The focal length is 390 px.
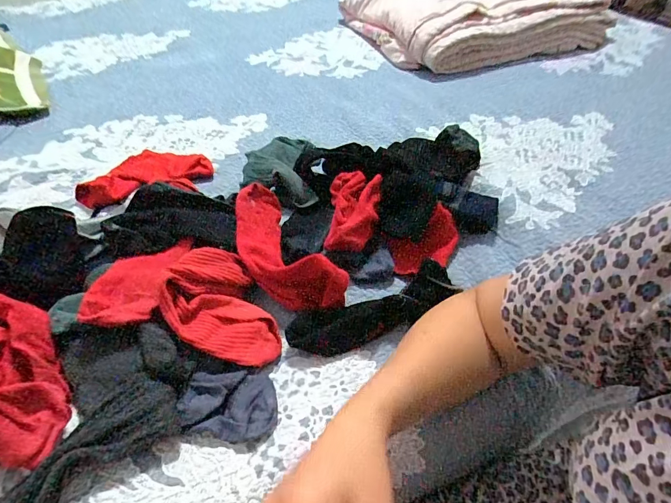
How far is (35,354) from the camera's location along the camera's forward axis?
341 mm

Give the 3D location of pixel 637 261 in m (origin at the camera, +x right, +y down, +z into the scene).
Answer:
(0.170, 0.006, 0.222)

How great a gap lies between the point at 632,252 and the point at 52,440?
43.2 cm

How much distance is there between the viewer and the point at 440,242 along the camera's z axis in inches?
18.39

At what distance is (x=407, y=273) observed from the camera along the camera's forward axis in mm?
458

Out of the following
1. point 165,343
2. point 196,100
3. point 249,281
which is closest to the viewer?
point 165,343

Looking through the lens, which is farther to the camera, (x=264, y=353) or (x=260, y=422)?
(x=264, y=353)

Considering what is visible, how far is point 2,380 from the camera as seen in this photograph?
1.070 feet

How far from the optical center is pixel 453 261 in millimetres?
474

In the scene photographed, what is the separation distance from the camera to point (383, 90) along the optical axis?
2.619 ft

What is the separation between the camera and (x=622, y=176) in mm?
541

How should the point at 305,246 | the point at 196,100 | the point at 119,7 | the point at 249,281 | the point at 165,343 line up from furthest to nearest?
the point at 119,7, the point at 196,100, the point at 305,246, the point at 249,281, the point at 165,343

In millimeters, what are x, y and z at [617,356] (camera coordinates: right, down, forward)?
(175, 66, 245)

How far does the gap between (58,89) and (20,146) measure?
0.572ft

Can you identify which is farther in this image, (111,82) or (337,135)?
(111,82)

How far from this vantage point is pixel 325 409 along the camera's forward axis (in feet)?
1.170

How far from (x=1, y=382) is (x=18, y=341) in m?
0.035

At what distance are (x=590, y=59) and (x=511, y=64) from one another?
0.462ft

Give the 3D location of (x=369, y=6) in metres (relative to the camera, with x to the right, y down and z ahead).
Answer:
(0.071, -0.516, 0.829)

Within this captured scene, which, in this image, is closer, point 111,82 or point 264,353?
point 264,353

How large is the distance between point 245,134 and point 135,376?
0.435 metres

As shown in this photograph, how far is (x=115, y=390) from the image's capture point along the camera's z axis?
0.343 metres

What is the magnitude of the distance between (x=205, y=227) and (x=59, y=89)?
0.522 metres
